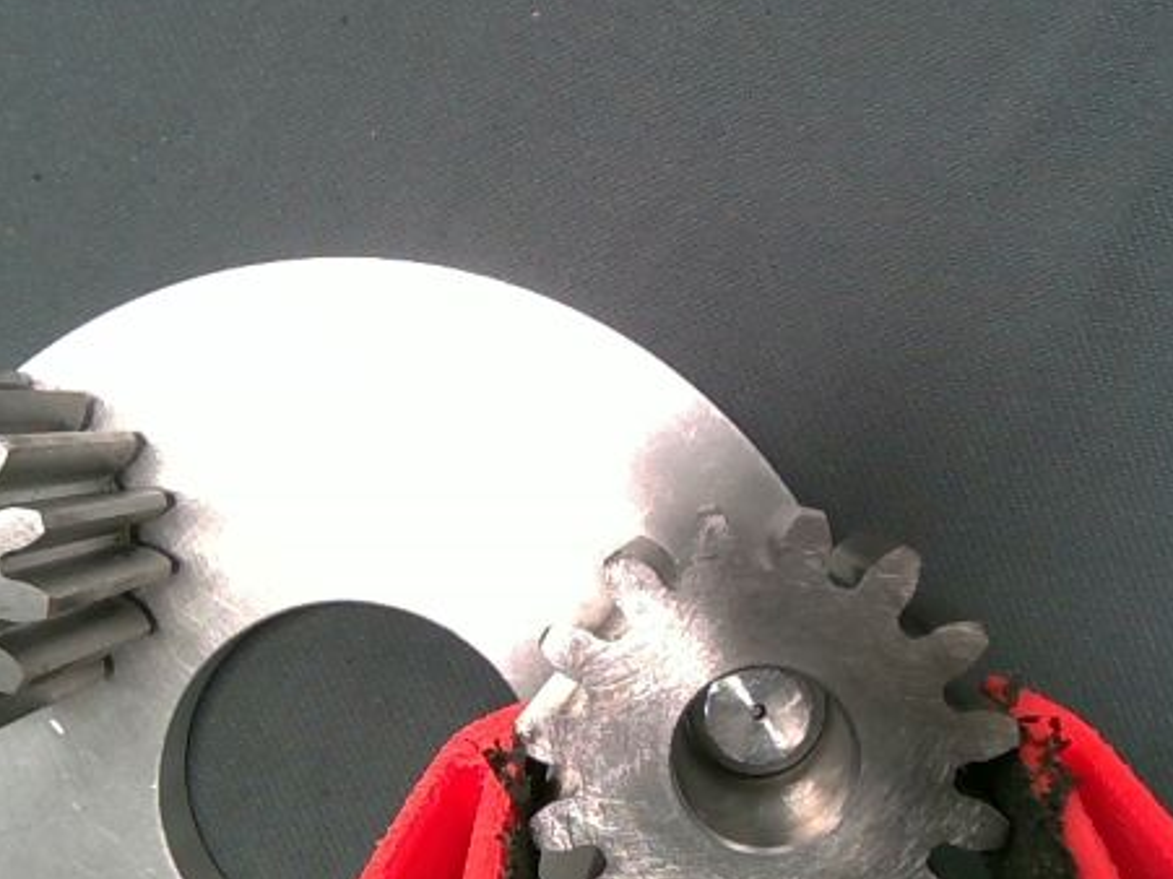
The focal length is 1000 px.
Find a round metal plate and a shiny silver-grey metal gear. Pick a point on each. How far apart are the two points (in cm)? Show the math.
Round metal plate: pixel (427, 440), depth: about 12.9 cm
Shiny silver-grey metal gear: pixel (773, 864), depth: about 8.0 cm
Difference in the image plane: about 5.3 cm
Depth difference = 12.9 - 8.0 = 4.9 cm
Straight-line distance = sqrt(difference in the image plane^2 + depth difference^2) = sqrt(5.3^2 + 4.9^2) = 7.2 cm
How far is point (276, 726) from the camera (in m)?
0.138
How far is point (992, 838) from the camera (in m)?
0.080
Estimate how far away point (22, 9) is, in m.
0.135
